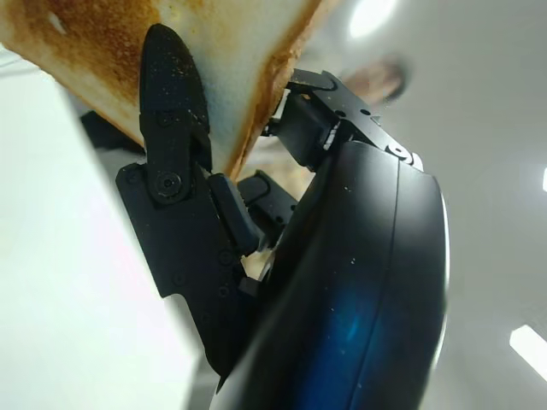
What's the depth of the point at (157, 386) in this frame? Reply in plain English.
The distance between the lens and the point at (157, 386) is 0.463 m.
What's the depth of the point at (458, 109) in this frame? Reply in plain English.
The distance between the lens and the point at (458, 109) is 1.392 m.
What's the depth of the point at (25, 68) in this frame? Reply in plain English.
The distance between the lens and the point at (25, 68) is 0.334 m.
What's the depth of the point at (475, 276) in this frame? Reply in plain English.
The distance between the lens and the point at (475, 276) is 1.264 m.
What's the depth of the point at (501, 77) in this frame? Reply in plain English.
The distance between the lens and the point at (501, 77) is 1.267 m.
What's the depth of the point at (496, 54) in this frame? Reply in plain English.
The distance between the lens and the point at (496, 54) is 1.278 m.
